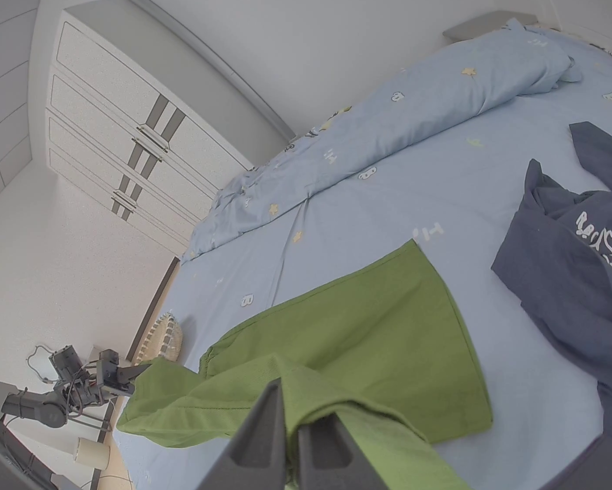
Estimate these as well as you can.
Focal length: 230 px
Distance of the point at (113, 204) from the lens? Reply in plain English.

163 centimetres or so.

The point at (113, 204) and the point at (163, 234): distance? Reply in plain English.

It comes to 56 centimetres.

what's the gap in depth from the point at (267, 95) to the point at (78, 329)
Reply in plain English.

It's 43 centimetres deeper.

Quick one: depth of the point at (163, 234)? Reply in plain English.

About 190 centimetres from the camera.

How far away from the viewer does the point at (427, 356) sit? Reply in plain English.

It's about 22 centimetres away.

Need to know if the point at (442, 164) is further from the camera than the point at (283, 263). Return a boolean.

False

